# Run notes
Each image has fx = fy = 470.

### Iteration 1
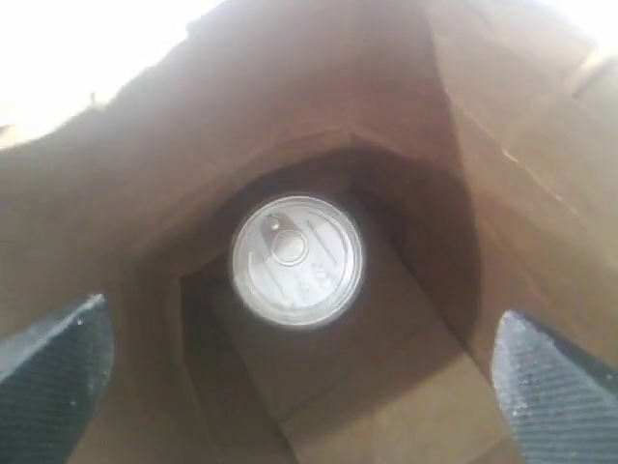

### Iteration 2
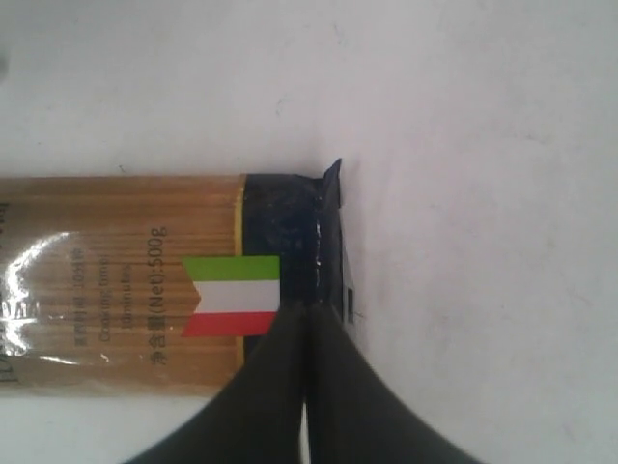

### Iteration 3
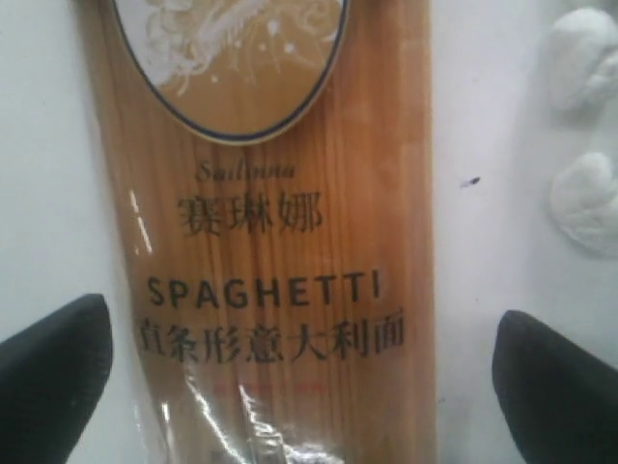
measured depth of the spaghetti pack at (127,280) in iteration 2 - 17.3 centimeters
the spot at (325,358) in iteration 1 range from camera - 34.1 centimeters
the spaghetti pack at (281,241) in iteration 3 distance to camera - 11.2 centimeters
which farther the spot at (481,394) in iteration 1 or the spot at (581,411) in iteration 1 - the spot at (481,394) in iteration 1
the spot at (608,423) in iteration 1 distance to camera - 8.1 centimeters
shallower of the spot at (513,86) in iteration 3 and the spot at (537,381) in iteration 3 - the spot at (537,381) in iteration 3
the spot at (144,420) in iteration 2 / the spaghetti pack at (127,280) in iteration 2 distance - 7.2 centimeters
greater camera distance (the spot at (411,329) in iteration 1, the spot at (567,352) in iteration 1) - the spot at (411,329) in iteration 1
